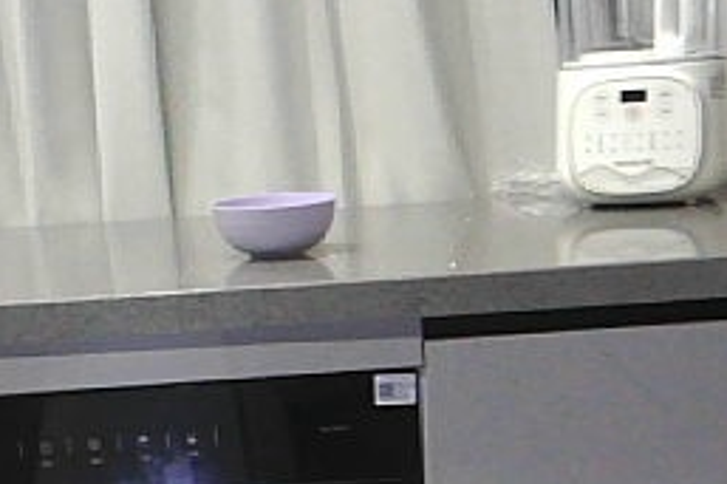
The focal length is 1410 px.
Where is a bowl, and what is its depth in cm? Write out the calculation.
Position in the image: (281, 222)
Opposite edges: (216, 225), (329, 225)
Span in the image = 329 - 216 = 113 px
Physical span ~ 11.5 cm
Distance from the camera = focal length * physical span / span in the image = 1410 * 11.5 / 113 = 143.5 cm
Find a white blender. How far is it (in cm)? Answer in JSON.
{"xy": [646, 32], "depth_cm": 171.5}
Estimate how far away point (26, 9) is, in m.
1.829
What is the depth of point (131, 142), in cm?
188.1
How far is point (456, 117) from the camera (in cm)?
189.9
